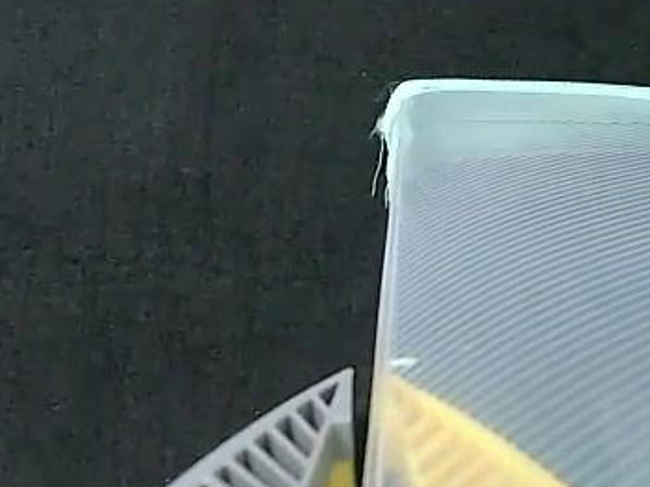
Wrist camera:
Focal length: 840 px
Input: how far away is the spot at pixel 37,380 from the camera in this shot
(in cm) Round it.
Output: Approx. 24 centimetres.
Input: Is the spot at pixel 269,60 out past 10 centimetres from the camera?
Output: Yes.
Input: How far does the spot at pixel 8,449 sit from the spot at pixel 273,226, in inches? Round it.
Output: Approx. 4 inches.
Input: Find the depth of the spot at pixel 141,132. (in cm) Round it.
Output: Approx. 24 centimetres.
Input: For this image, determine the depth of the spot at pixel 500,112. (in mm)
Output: Approx. 227 millimetres.
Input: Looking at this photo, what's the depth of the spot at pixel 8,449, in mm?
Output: Approx. 238 millimetres.
